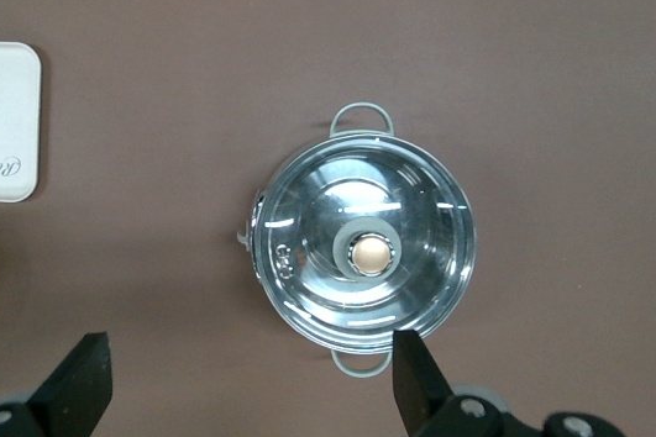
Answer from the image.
From the image, the width of the pot located at 358,240 is estimated at 0.248 m.
The depth of the pot located at 358,240 is 0.482 m.
